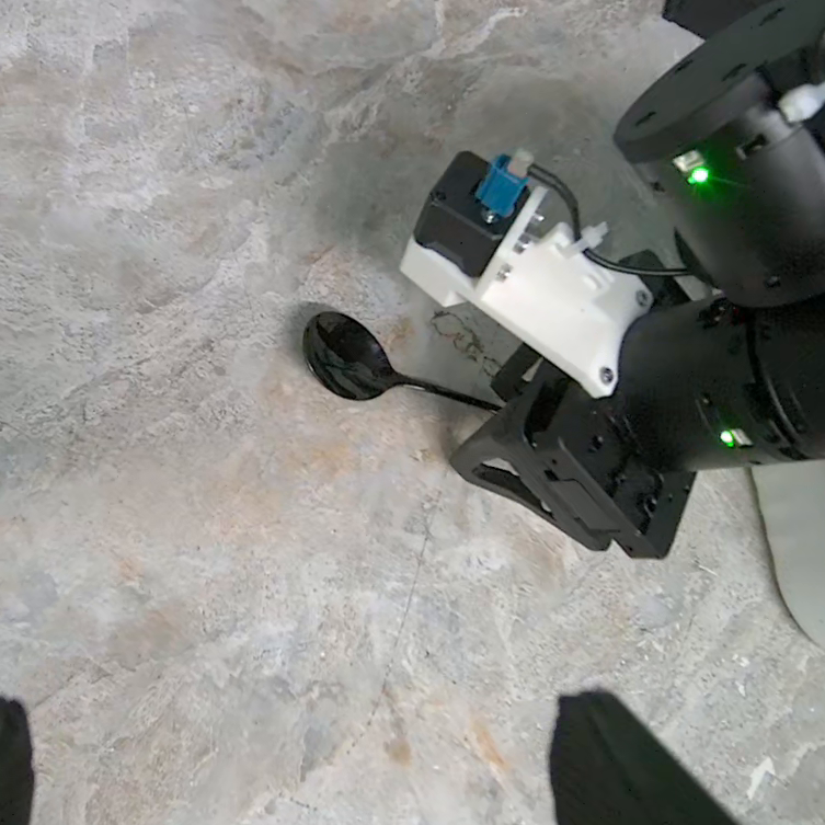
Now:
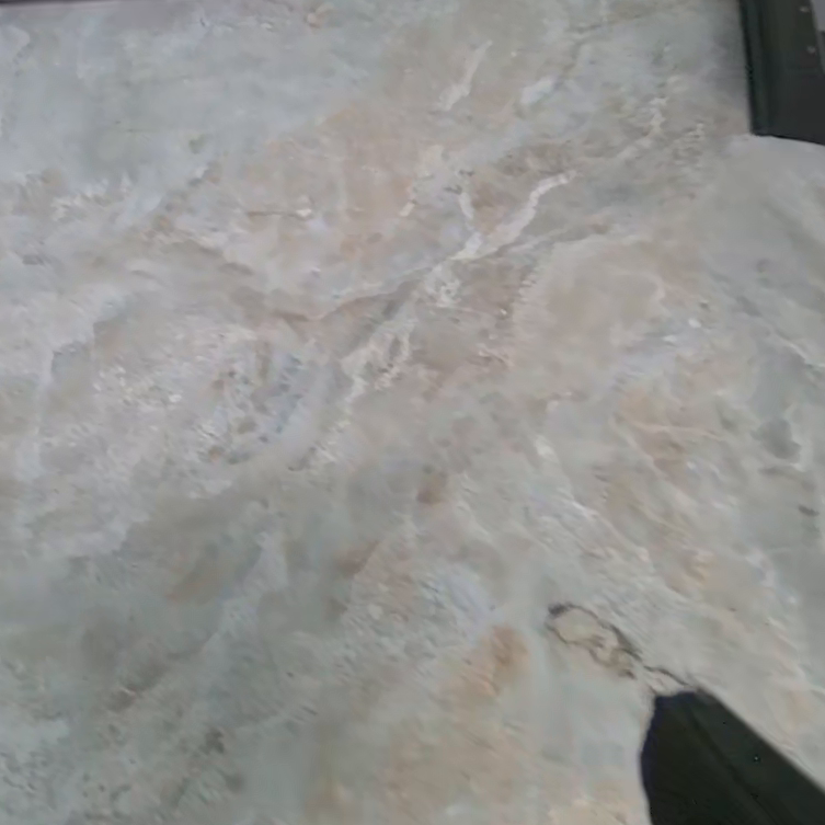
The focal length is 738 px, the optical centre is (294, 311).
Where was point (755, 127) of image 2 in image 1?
[665, 12]
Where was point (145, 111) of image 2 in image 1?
out of view
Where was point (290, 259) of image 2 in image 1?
[296, 18]
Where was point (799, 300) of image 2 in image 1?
hidden
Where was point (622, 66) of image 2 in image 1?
out of view
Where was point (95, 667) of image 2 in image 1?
[127, 283]
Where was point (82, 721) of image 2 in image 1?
[118, 314]
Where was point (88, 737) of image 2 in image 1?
[121, 325]
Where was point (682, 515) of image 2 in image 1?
hidden
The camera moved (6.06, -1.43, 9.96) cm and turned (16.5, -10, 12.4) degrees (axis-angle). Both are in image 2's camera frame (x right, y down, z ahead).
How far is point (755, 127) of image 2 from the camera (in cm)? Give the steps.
In image 1: (665, 12)
Lens distortion: small, but non-square pixels can throw off triangulation
Depth by eye ≈ 42.3 cm
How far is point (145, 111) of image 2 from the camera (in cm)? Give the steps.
In image 1: out of view, so can't triangulate
Depth by eye ≈ 44.3 cm
